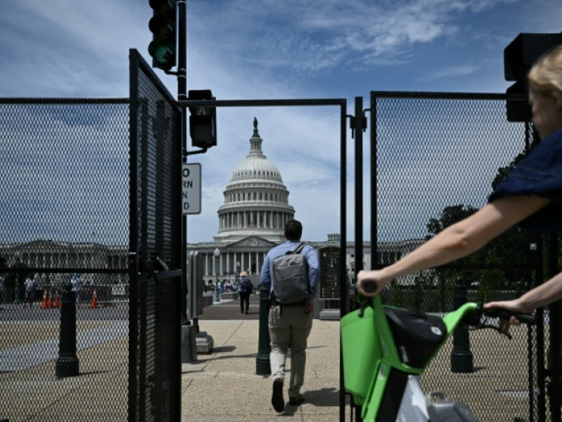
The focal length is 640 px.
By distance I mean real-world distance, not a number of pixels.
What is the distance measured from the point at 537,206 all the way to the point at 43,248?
411 centimetres

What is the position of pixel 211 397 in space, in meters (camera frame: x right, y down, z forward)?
(-0.81, 2.17, 7.44)

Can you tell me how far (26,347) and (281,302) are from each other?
265cm

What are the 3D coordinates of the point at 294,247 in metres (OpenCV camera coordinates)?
(0.16, 0.42, 7.41)

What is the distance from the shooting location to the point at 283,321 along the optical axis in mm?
7181

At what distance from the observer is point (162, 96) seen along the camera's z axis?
4683 mm

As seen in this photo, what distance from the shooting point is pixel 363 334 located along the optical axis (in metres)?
2.11

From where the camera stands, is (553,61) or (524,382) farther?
(524,382)

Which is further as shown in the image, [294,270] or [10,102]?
[294,270]

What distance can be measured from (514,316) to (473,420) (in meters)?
0.41

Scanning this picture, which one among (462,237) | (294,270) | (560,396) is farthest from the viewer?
(294,270)

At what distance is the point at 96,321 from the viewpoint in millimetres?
5338

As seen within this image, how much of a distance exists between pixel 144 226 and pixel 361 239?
1527 millimetres

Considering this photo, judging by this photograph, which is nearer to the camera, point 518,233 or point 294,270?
point 518,233

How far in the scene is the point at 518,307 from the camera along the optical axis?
2.33m

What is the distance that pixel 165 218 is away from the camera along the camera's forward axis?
4733mm

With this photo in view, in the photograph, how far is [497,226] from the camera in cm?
181

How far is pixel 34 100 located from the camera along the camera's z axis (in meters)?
4.98

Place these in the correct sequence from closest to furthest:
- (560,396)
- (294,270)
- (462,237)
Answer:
1. (462,237)
2. (560,396)
3. (294,270)

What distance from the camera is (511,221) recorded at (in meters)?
1.80

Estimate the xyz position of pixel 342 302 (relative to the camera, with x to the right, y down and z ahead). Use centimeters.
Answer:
(47, 69, 482)

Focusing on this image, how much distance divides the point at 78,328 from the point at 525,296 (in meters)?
4.64

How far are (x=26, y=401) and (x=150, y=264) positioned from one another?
145 inches
